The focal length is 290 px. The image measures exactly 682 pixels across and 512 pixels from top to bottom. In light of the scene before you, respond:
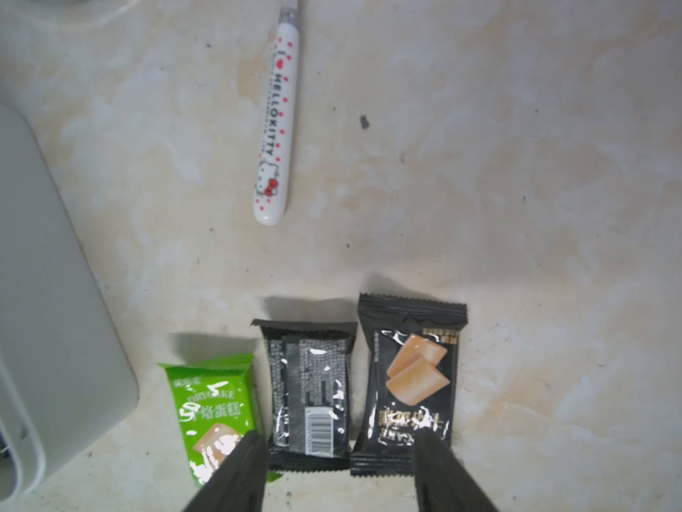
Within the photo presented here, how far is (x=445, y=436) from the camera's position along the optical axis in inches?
5.39

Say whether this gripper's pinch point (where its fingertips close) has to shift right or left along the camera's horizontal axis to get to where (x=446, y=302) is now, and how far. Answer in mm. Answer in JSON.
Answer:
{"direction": "right", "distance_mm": 52}

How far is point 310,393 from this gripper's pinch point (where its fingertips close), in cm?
5.6

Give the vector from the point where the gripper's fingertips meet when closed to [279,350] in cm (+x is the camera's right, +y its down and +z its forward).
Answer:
(-3.2, -0.9, 5.1)

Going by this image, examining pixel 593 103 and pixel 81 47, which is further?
pixel 81 47

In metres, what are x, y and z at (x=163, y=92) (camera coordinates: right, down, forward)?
(-0.090, -0.077, 0.148)

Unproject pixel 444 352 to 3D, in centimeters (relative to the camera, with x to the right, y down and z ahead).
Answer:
(4.9, 4.2, 13.4)

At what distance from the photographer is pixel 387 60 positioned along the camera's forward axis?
0.134 metres

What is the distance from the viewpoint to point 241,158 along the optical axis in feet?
0.485

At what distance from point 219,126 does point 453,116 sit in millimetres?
113

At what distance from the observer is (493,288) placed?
139mm

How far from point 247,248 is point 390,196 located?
78 millimetres

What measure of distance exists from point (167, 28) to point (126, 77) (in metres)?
0.031

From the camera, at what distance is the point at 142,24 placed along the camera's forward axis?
14.5 centimetres

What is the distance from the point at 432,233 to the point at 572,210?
0.202 feet

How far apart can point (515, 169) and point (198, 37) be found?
162 millimetres

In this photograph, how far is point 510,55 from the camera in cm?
12.6

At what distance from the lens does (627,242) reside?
12.8 cm

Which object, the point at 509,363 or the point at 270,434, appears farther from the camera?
the point at 270,434

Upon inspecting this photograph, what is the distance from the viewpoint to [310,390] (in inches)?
5.70

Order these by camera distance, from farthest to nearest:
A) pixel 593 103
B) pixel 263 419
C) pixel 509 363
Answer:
pixel 263 419
pixel 509 363
pixel 593 103

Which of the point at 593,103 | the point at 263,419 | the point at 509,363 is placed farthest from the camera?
the point at 263,419

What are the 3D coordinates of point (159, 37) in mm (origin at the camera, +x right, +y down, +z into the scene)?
(-89, -100, 145)

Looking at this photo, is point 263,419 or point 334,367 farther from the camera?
point 263,419

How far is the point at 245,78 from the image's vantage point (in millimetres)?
142

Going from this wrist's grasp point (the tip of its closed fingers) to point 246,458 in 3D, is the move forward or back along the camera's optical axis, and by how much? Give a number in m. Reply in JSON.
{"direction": "back", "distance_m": 0.018}

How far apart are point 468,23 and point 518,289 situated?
4.47 inches
